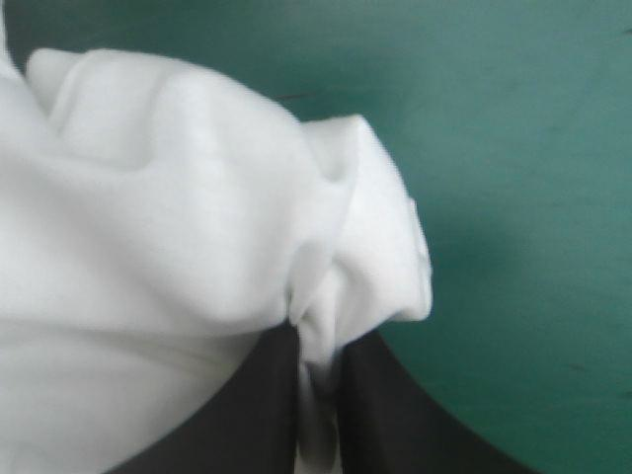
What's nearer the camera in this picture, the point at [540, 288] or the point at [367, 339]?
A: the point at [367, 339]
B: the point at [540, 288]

A

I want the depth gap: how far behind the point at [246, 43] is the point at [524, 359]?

0.021m.

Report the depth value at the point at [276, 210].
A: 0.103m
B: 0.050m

A

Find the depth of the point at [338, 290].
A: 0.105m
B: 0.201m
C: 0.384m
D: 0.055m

A

